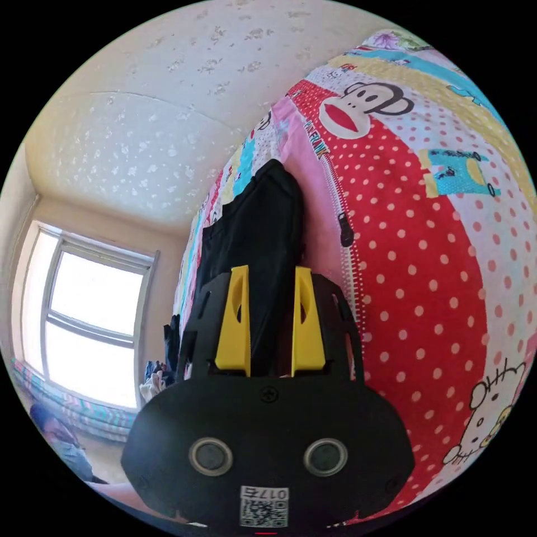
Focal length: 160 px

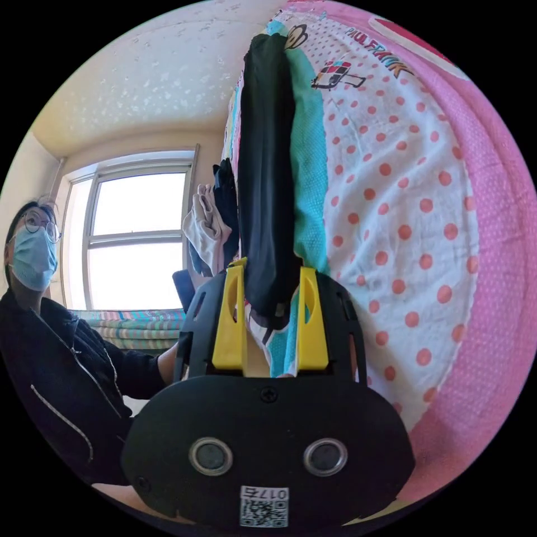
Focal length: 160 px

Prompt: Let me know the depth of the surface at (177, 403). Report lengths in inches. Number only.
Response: 1.5

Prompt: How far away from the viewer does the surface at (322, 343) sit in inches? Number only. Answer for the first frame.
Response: 2.6

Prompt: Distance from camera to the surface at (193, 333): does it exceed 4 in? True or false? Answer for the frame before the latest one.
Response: False.

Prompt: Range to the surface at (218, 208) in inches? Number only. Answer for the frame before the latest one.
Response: 20.0

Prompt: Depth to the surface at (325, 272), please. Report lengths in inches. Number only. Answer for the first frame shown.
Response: 5.6

